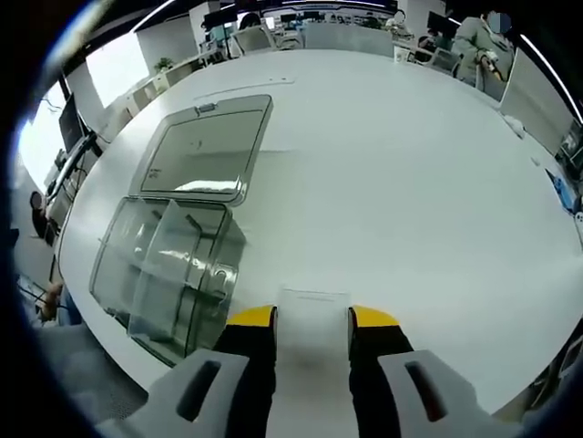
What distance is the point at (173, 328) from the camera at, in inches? The depth is 4.6 inches.
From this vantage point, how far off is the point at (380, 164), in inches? The point at (380, 164) sits about 7.9 inches away.
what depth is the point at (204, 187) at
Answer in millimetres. Close to 139 millimetres.
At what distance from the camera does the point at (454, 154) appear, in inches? 8.3 inches from the camera.
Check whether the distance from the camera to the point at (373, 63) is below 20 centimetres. no
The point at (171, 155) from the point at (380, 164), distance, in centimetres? Somewhere around 23.3 centimetres.
